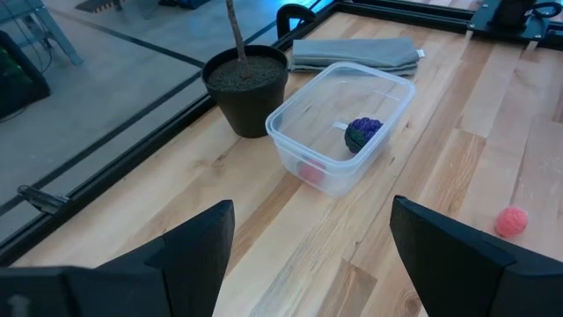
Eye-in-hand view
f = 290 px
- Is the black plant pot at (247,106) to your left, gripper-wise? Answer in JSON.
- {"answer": true}
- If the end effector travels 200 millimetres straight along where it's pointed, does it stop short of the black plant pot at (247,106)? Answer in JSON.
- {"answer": true}
